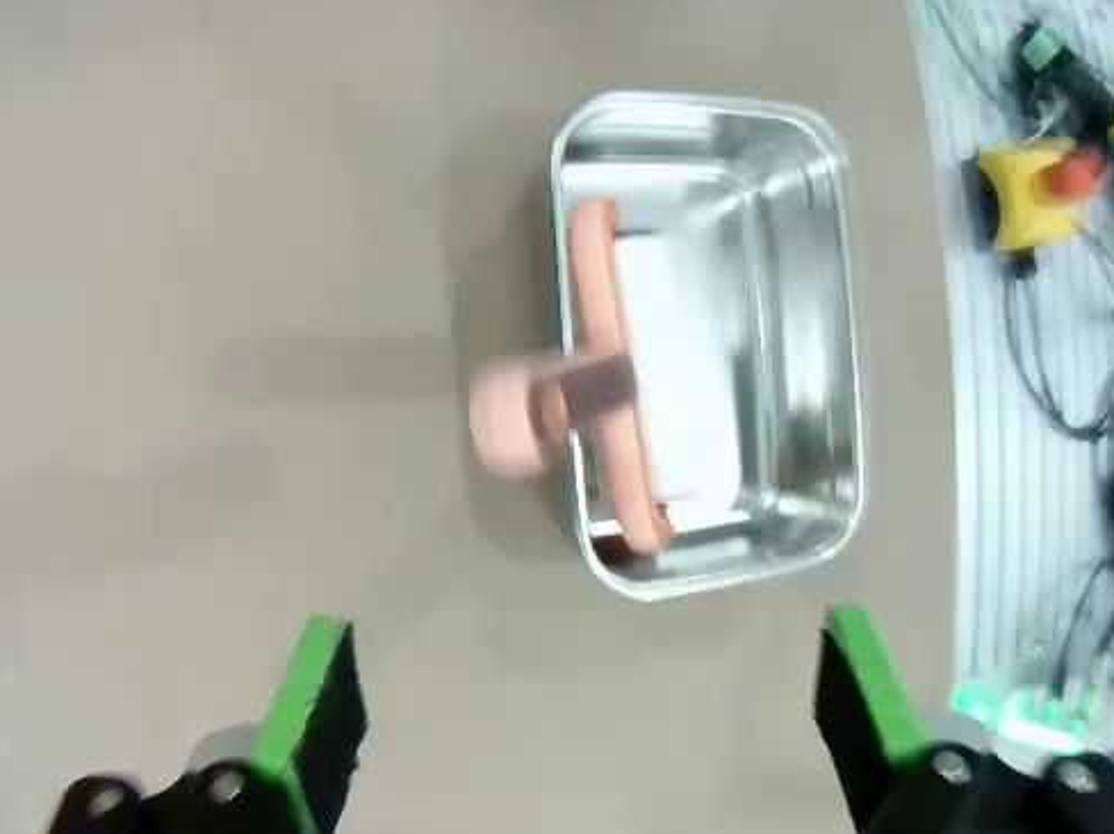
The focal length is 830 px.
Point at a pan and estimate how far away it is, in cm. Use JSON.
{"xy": [764, 347], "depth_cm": 37.5}
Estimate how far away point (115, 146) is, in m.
0.279
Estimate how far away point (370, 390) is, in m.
0.319
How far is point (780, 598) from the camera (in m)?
0.388
